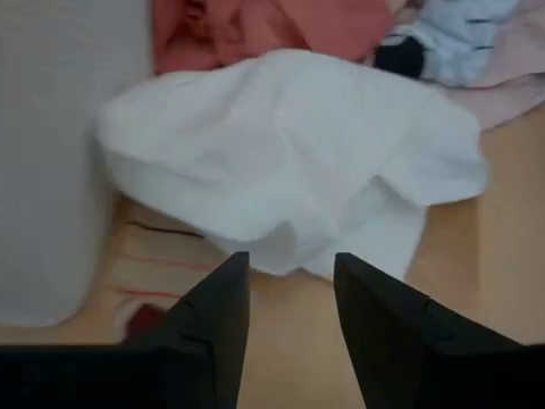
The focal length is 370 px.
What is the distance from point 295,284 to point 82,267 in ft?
0.399

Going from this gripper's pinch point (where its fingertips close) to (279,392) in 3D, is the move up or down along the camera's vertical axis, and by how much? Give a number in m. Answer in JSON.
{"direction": "down", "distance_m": 0.077}

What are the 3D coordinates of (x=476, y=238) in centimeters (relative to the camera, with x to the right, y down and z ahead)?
(12.9, 2.1, 23.5)

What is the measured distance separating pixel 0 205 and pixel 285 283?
0.474 ft

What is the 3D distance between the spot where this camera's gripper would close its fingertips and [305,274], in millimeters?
111

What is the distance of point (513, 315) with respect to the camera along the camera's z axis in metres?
0.214

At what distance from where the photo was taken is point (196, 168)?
0.183 m

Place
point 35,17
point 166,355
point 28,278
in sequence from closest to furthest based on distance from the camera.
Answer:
point 166,355, point 35,17, point 28,278

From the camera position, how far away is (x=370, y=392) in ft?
0.269

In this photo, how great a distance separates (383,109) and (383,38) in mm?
89

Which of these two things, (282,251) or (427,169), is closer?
(282,251)

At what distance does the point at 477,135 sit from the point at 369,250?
0.396 ft

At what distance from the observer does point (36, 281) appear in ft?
0.565

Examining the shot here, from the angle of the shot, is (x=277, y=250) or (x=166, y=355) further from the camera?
(x=277, y=250)

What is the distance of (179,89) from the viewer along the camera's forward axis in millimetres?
216

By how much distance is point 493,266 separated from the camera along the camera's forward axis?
8.94 inches

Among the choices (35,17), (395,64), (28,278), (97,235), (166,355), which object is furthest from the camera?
(395,64)

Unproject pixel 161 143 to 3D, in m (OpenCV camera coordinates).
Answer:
(-0.059, -0.032, 0.193)

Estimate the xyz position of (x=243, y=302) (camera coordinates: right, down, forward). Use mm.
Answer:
(-7, 23, 87)

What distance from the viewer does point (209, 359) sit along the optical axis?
2.22 inches

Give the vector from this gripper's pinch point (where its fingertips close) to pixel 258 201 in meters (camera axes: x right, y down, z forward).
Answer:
(-0.014, -0.022, 0.076)

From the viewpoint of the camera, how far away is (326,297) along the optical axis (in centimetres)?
21.3

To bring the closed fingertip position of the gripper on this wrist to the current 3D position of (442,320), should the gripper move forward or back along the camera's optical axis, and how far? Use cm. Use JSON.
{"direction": "back", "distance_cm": 4.2}

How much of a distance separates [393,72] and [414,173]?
98 mm

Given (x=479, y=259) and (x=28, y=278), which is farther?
(x=479, y=259)

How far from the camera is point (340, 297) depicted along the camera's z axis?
0.100 meters
